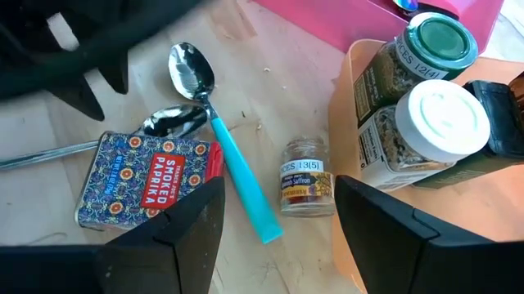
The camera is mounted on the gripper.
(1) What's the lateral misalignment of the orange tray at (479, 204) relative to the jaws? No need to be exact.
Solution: 18 cm to the right
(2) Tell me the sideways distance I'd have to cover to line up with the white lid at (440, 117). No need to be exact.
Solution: 8 cm to the right
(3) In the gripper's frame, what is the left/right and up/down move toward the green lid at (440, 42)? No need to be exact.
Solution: 10 cm to the right, then 6 cm up
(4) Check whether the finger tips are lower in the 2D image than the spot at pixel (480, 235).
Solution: no
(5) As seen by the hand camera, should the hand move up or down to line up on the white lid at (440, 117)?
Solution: up
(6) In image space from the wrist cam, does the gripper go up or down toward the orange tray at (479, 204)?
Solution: down
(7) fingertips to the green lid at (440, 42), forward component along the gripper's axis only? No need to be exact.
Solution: 8 cm
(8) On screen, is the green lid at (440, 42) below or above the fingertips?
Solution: above
